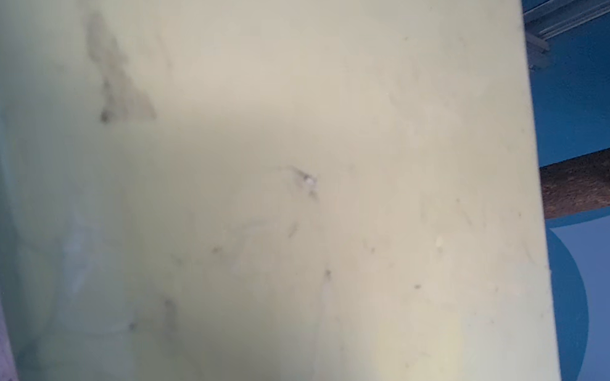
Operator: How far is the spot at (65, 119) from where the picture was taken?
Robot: 5.7 centimetres.
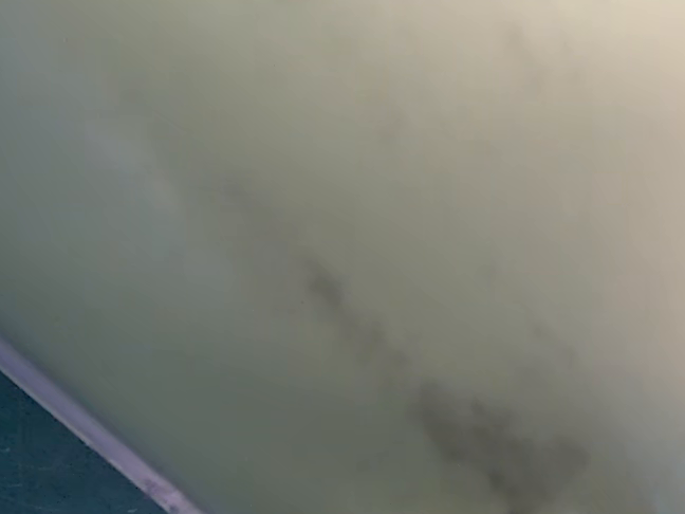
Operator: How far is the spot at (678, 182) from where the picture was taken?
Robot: 6.0 centimetres.
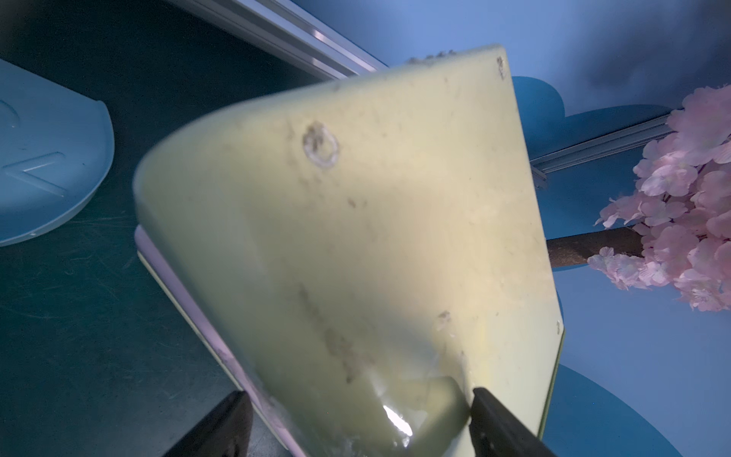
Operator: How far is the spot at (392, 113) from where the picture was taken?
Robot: 7.1 centimetres.
